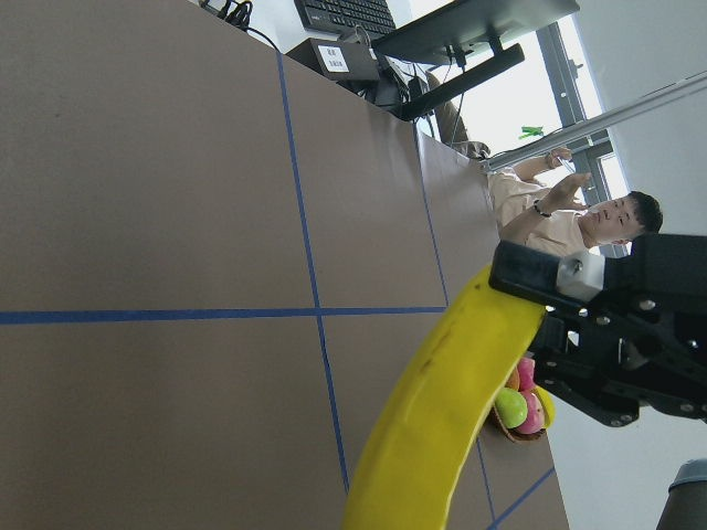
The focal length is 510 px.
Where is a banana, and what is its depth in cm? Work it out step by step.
Pixel: (428, 425)
Edges: (395, 387), (480, 427)
Size in pixels = sqrt((480 - 395)^2 + (427 - 387)^2) = 94 px
Real size ≈ 3.6 cm
Distance = focal length * real size / size in pixels = 510 * 3.6 / 94 = 19.5 cm
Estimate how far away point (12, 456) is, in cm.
37.0
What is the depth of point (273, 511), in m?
0.542
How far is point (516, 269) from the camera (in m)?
0.204
